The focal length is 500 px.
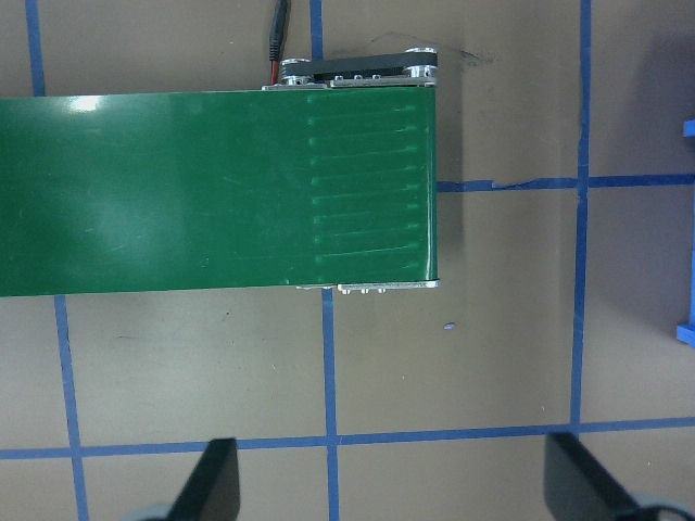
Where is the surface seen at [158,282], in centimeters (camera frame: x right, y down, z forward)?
(-15.0, 2.0, 38.4)

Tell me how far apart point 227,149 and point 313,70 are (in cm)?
9.1

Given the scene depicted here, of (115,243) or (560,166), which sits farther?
(560,166)

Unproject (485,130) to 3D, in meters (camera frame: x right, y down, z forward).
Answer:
(0.118, -0.113, 0.450)

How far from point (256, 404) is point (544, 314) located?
0.936ft

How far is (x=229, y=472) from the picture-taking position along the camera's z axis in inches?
5.29

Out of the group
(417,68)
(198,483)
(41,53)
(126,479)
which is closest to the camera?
(198,483)

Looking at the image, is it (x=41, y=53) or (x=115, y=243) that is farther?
(x=41, y=53)

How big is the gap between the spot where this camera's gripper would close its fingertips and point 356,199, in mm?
247

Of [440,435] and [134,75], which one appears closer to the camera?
[134,75]

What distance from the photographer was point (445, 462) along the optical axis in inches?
19.33

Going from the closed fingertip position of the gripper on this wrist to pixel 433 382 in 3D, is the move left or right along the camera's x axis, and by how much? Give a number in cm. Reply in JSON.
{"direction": "right", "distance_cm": 6.5}

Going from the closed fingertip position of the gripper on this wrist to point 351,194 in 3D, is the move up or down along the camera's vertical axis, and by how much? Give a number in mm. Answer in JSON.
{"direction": "up", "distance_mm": 108}

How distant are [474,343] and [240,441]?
24.2 cm

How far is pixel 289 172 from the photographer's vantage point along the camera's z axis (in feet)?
1.242

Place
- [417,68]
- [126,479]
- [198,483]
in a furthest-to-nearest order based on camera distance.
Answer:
1. [126,479]
2. [417,68]
3. [198,483]

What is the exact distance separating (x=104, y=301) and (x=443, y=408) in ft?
1.089

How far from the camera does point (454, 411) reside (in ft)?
1.589

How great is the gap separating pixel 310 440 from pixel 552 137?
362 millimetres

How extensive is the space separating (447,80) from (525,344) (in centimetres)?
25.4

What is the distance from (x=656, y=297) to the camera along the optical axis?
18.76 inches

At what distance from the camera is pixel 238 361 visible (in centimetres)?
46.9

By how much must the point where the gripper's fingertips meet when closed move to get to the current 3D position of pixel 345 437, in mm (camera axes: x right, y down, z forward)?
(-19, 114, 324)

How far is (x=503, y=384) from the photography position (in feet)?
1.583

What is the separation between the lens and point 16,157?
369 millimetres

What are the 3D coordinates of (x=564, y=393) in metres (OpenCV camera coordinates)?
(0.204, 0.132, 0.486)

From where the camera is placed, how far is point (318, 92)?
14.58 inches
